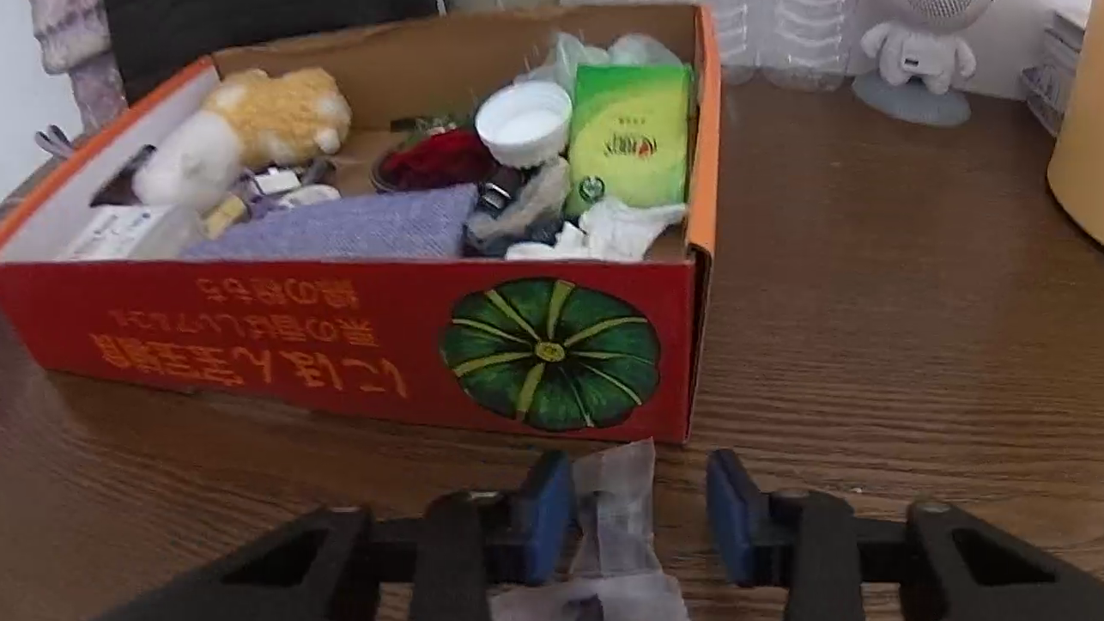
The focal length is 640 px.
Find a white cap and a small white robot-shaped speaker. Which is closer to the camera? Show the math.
White cap: at (524, 121), depth ~ 25.3 cm
Small white robot-shaped speaker: at (925, 12), depth ~ 32.1 cm
Comparison: 25.3 < 32.1
Closer: white cap
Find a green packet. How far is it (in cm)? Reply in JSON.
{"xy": [633, 131], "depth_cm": 24.9}
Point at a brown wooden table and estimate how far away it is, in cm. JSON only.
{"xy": [937, 295], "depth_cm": 23.6}
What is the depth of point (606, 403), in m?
0.174
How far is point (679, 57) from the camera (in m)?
0.316
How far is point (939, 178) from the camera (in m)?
0.304
